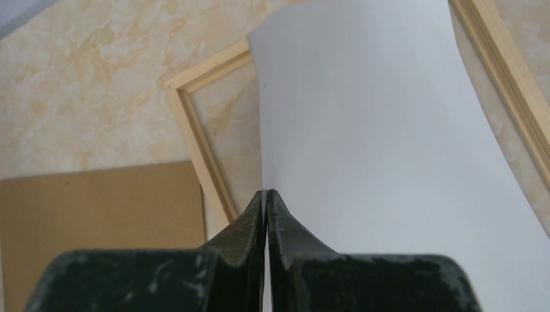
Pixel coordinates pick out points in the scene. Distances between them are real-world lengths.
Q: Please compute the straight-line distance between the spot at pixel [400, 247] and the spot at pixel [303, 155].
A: About 0.128 m.
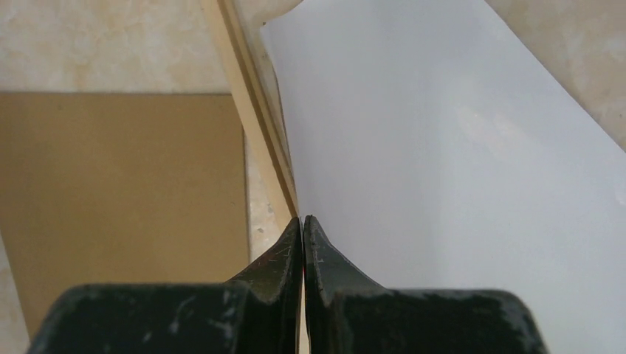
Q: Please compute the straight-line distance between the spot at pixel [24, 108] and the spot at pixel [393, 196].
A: About 0.375 m.
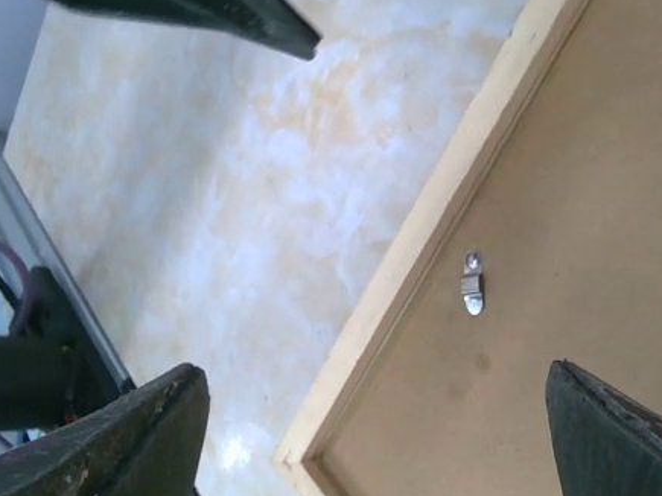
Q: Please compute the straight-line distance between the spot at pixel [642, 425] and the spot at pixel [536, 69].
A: About 0.151 m.
